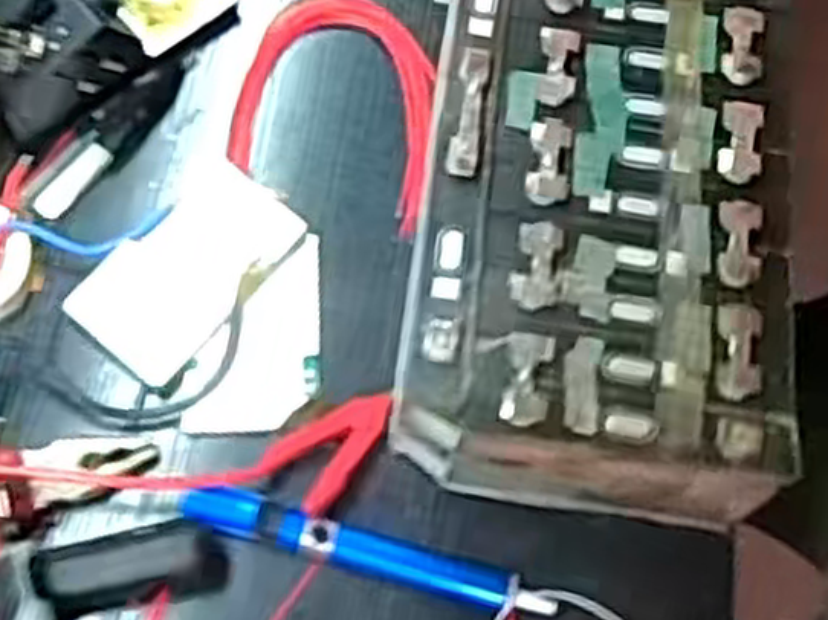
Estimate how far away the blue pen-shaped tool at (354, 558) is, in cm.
58.6
